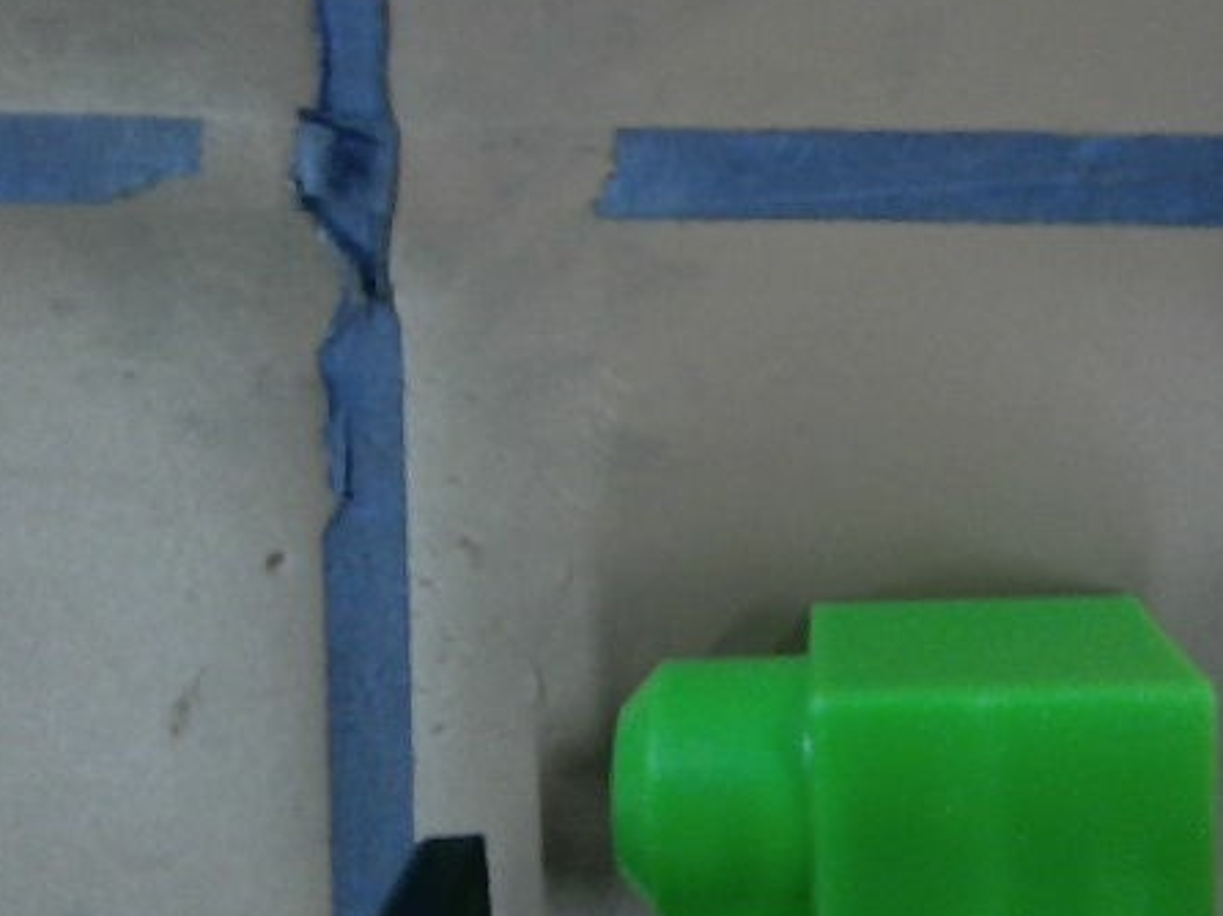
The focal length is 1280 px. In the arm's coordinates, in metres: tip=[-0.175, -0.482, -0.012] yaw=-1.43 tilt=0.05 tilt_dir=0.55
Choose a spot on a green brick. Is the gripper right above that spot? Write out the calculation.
Green brick: pixel (950, 826)
Going straight down, the gripper lands at: (870, 859)
Offset right in the picture: about 0.006 m
Offset up in the picture: about 0.020 m
Picture right, in the arm's axes = (cos(yaw), sin(yaw)) = (cos(-1.43), sin(-1.43)) = (0.140, -0.990)
Picture up, in the arm's axes = (-sin(yaw), cos(yaw)) = (0.990, 0.140)
Move = offset right * picture right + offset up * picture up = 0.006 * (0.140, -0.990) + 0.020 * (0.990, 0.140) = (0.021, -0.003) m
New position = tip + move = (-0.175, -0.482) + (0.021, -0.003) = (-0.154, -0.485) m
Distance to move = sqrt(0.021^2 + (-0.003)^2) = 0.021 m
Lined up (within 0.02 m)? 0.021 >= 0.02, so no
